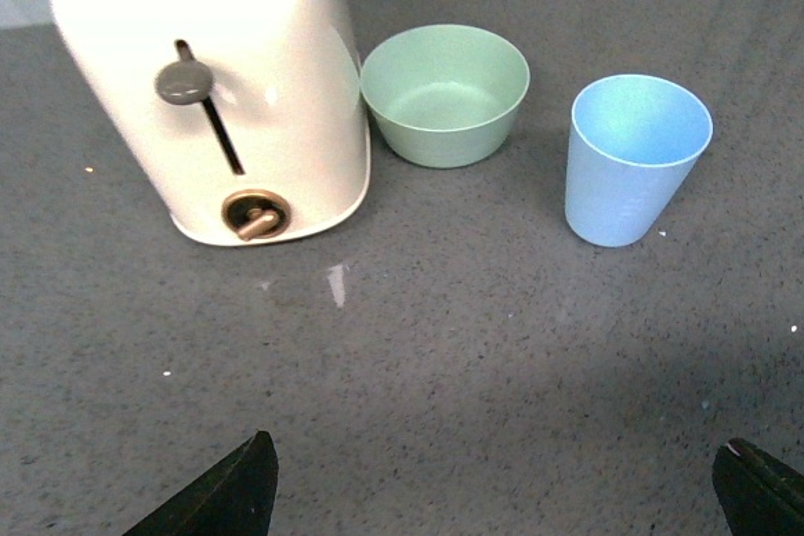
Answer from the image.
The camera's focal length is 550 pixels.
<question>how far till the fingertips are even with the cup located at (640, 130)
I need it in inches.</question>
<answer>About 11.4in, forward only.</answer>
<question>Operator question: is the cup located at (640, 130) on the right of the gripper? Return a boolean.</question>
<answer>true</answer>
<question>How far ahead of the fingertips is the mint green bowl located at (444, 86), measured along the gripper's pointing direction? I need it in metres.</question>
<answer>0.410m more.</answer>
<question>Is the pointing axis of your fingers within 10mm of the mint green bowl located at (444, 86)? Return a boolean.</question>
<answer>false</answer>
